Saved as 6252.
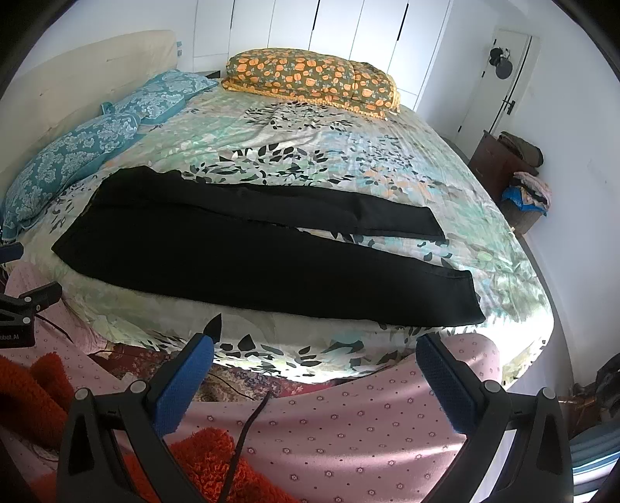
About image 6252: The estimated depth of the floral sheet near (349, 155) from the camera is 0.699 meters.
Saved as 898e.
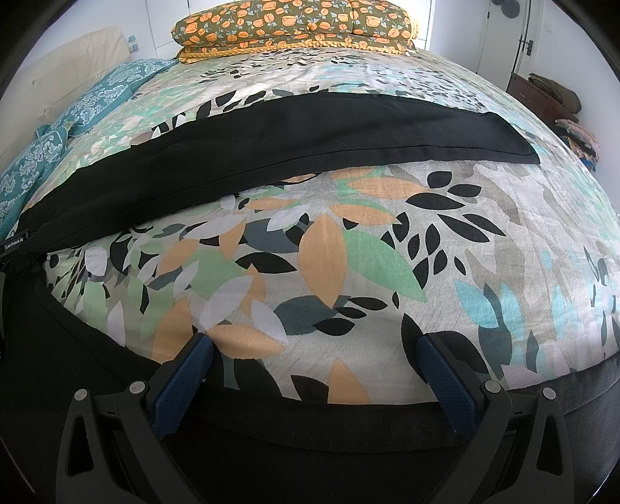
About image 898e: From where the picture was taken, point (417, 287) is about 0.114 meters away.
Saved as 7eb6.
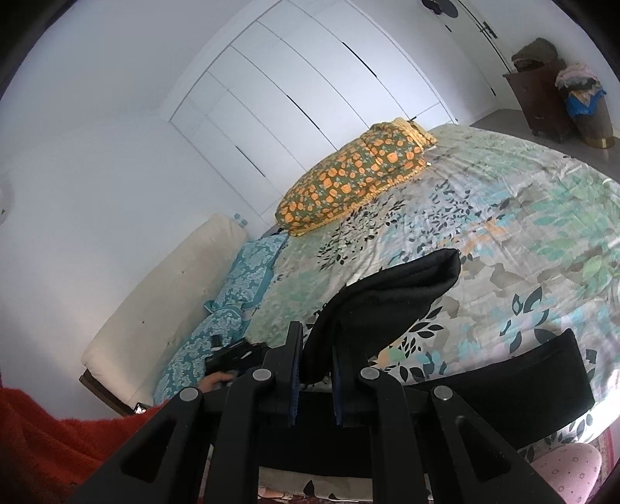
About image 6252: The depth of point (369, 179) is 0.624 meters.
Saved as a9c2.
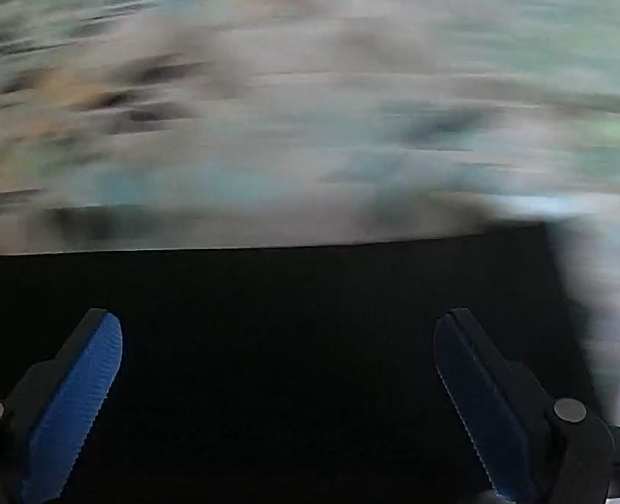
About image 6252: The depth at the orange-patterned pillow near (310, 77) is 0.911 meters.
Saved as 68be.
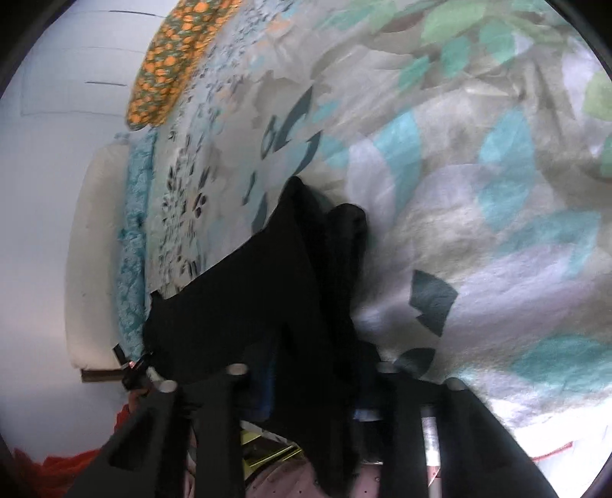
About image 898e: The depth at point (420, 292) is 0.113 meters.
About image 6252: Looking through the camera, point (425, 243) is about 0.490 meters away.
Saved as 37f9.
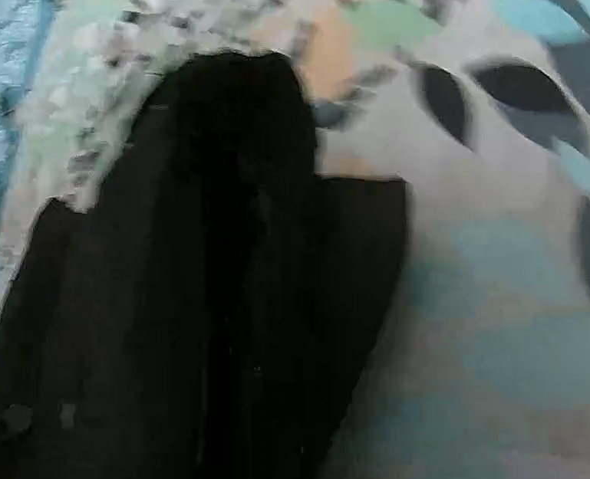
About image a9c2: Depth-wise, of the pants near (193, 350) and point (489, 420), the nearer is point (489, 420).
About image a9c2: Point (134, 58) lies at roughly 0.312 meters from the camera.
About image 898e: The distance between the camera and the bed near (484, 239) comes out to 0.131 meters.
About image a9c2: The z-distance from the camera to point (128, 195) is 0.253 meters.
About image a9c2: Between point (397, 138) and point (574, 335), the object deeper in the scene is point (397, 138).
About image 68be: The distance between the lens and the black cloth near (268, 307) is 0.135 meters.
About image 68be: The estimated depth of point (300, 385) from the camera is 0.110 meters.
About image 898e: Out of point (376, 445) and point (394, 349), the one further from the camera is point (394, 349).
